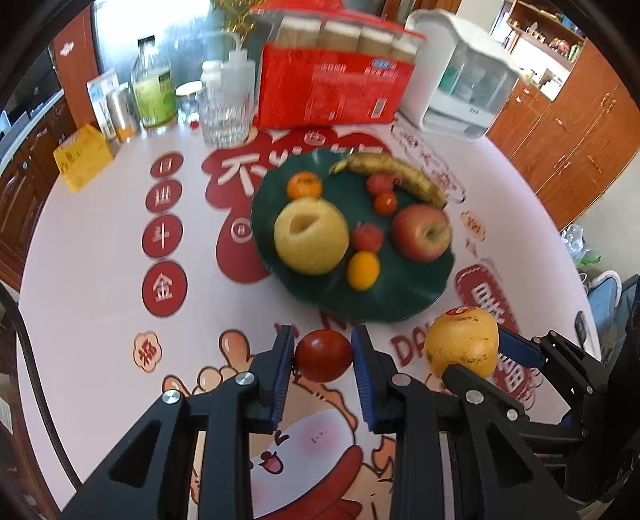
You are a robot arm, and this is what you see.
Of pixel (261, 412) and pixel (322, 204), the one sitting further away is pixel (322, 204).
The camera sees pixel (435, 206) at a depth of 0.28 meters.
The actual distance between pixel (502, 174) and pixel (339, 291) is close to 0.58 meters.
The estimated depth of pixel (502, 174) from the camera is 0.47 meters.
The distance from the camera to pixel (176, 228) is 0.25 meters.
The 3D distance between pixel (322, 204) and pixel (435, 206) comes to 0.16 meters.
